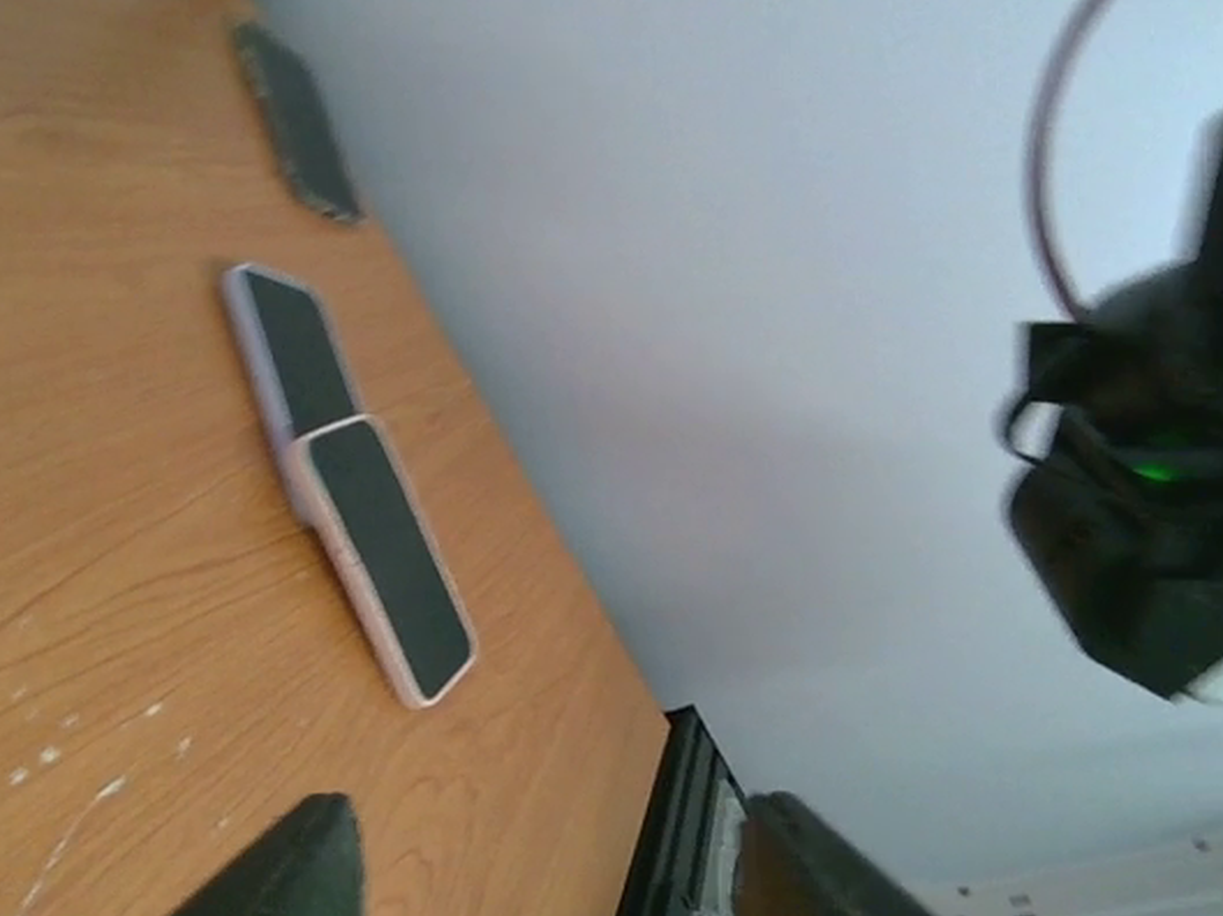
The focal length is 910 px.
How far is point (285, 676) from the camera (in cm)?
39.7
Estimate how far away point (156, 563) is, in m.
0.362
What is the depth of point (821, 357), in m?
0.685
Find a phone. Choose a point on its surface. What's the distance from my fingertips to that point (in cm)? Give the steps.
Where the fingertips would meet: at (546, 849), depth ≈ 9.5 cm
Phone: at (343, 468), depth ≈ 45.8 cm
Forward = object depth − fingertip depth = 45.8 − 9.5 = 36.3 cm
Right of the fingertips ≈ -9.7 cm
Down from the fingertips ≈ -6.0 cm
Distance = √(forward² + right² + down²) = √(36.3² + (-9.7)² + (-6.0)²) = 38.0 cm
